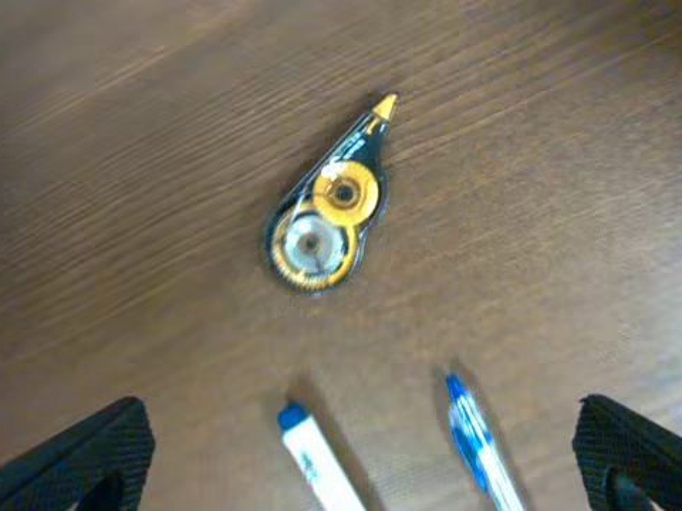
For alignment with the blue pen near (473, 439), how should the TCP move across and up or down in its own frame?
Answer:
right 47 millimeters, down 89 millimeters
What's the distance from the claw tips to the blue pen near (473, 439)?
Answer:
126 millimeters
